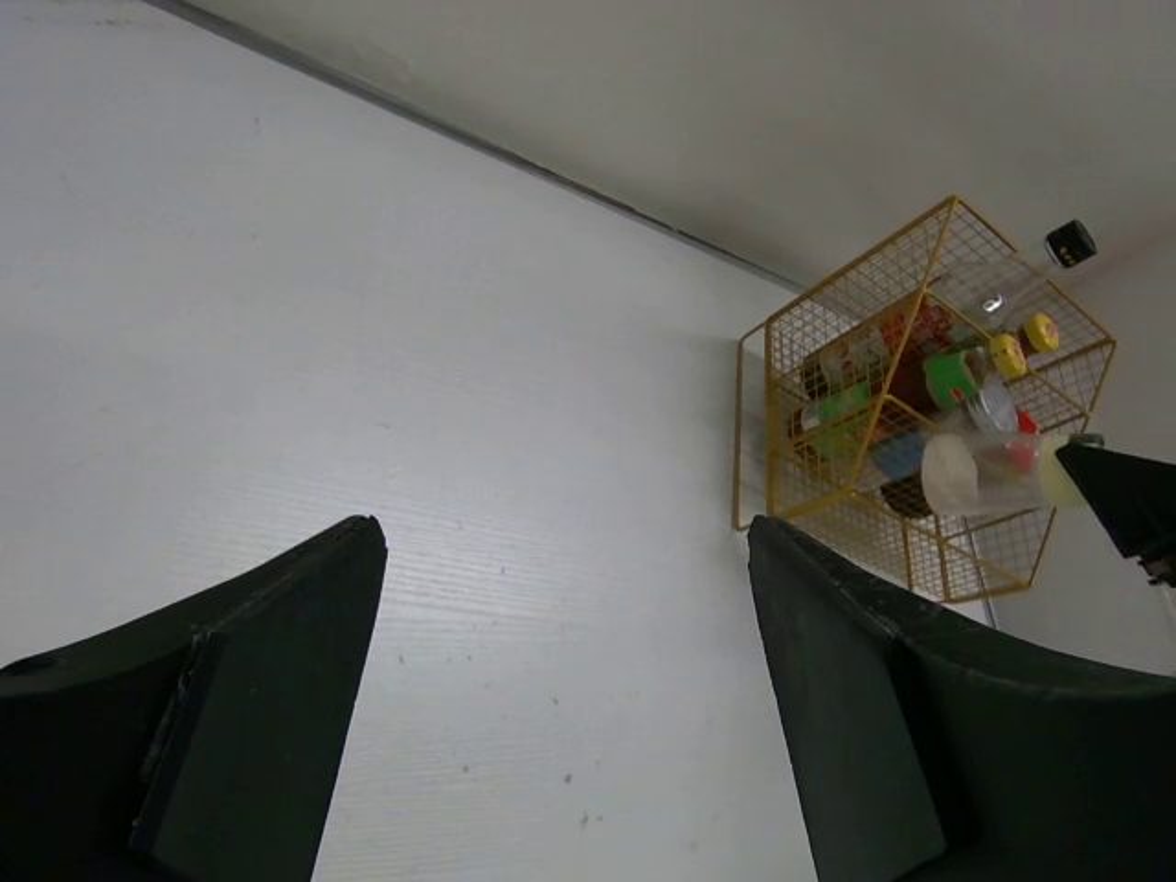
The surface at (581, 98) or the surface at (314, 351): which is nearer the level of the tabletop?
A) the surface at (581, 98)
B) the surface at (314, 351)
B
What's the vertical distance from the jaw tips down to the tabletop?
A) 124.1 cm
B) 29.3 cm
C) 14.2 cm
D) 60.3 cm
B
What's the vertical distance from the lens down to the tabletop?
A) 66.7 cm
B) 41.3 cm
B
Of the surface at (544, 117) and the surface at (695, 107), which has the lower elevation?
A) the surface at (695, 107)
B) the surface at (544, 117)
B
